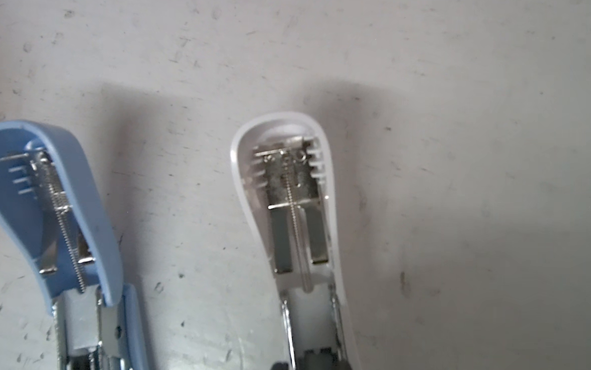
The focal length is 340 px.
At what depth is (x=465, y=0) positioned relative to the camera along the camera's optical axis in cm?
12.7

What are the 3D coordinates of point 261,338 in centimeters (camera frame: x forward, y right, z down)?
(12.3, -1.2, 5.2)

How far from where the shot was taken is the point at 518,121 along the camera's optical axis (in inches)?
4.73

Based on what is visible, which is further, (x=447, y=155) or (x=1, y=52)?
(x=1, y=52)

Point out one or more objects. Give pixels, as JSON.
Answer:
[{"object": "open white stapler", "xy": [288, 211]}]

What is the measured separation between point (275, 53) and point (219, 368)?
112 millimetres

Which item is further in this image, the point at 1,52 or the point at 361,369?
the point at 1,52

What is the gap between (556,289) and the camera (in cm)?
11.3

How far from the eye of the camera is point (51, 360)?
0.132 m

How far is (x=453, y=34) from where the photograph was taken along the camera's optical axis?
126 mm

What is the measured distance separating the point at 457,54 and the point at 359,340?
105mm

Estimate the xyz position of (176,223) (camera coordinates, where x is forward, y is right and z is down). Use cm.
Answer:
(13.1, -4.5, 1.4)

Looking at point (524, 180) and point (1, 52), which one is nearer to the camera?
point (524, 180)

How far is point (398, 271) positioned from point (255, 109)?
0.254ft

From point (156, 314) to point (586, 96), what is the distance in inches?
6.87

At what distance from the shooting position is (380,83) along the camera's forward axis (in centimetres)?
12.7

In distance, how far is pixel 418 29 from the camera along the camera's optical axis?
12.8 cm

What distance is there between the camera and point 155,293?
5.09 inches
